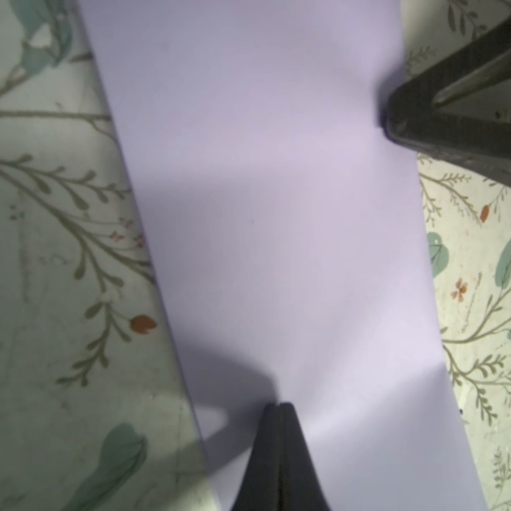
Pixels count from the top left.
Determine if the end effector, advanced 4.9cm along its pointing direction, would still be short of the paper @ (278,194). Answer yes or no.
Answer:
no
